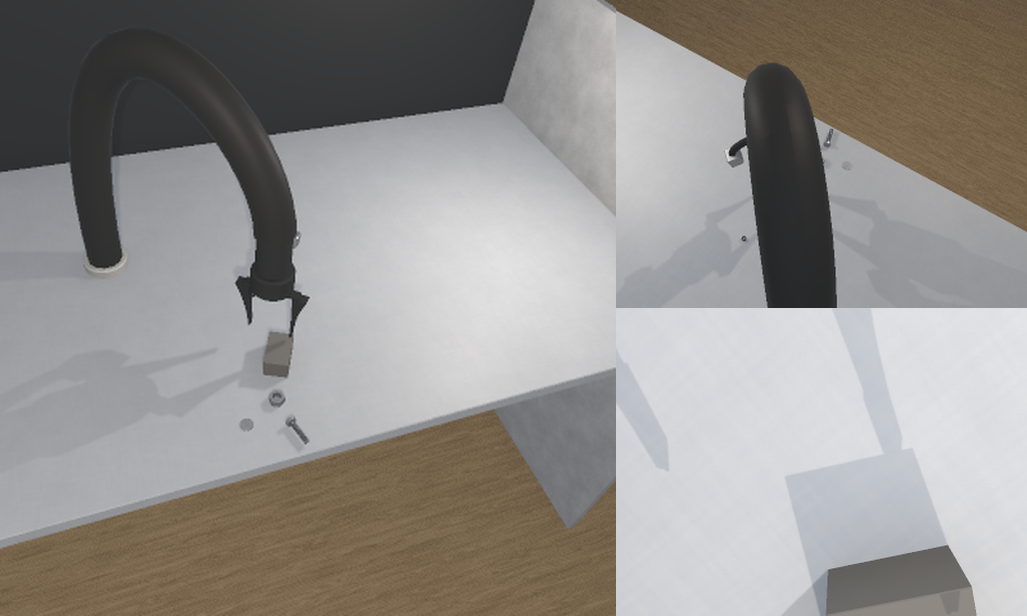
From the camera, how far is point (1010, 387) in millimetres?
185

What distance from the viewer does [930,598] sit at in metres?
0.161

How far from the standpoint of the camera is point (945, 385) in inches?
7.31

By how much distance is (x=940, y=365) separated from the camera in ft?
0.605

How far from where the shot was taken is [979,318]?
0.181 m

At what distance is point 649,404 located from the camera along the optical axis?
19.0 cm

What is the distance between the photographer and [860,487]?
0.194 metres
